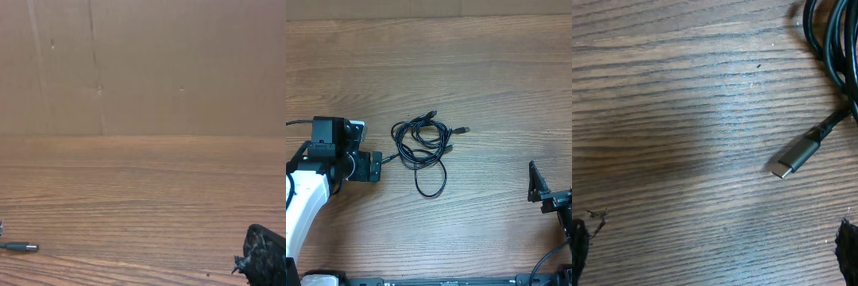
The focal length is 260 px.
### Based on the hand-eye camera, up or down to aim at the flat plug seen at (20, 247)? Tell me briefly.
Move down in the image.

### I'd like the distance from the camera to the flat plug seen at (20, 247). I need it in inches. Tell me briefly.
Around 13 in.

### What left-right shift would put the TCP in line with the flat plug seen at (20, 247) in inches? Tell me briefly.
Best guess: 5 in to the left.

